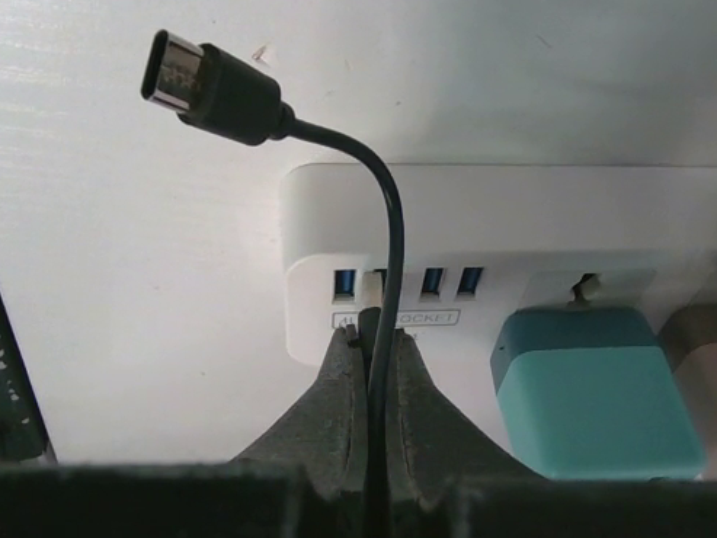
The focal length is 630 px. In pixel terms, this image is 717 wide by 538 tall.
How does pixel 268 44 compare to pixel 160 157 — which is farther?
pixel 160 157

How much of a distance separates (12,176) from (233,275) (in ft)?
0.21

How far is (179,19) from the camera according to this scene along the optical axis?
131mm

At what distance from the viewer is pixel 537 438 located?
0.15 meters

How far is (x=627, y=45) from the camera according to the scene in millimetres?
142

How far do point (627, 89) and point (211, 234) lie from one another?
0.383 ft

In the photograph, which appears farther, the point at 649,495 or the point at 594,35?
the point at 594,35

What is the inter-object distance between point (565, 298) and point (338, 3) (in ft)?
0.30

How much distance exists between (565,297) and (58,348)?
166mm

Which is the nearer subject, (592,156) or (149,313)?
(592,156)

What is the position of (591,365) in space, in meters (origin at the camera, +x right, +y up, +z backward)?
(0.058, -0.024, -0.155)

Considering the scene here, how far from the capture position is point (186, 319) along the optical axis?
8.25 inches

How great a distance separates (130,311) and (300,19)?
115mm

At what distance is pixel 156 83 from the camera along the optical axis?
0.08 meters

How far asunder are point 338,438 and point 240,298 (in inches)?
4.90

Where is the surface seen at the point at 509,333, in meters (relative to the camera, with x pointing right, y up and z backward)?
(0.040, -0.017, -0.166)

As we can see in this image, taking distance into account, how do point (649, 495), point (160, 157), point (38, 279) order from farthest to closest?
point (38, 279) > point (160, 157) > point (649, 495)

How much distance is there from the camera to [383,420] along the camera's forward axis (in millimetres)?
92

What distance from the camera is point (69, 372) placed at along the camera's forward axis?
0.23m

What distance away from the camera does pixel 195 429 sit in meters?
0.27

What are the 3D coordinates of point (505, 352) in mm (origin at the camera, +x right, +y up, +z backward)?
(39, -22, -166)

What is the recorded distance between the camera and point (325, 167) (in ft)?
0.53

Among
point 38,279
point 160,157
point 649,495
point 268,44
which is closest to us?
point 649,495
